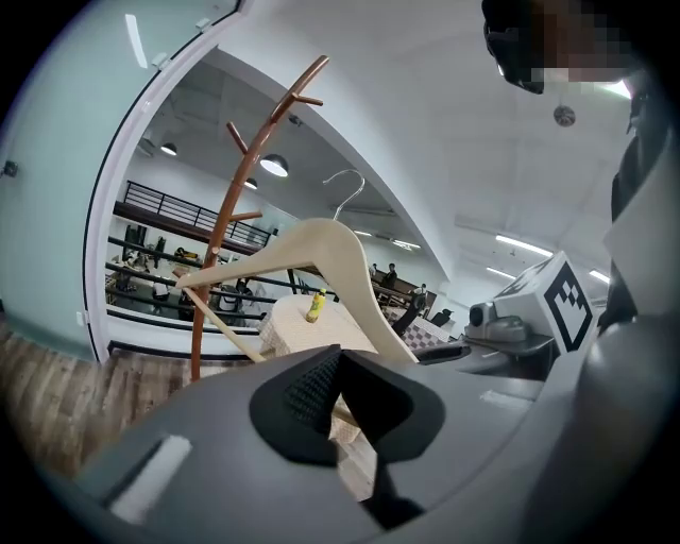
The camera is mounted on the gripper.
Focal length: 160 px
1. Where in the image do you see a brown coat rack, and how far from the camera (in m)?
(232, 201), 0.36 m
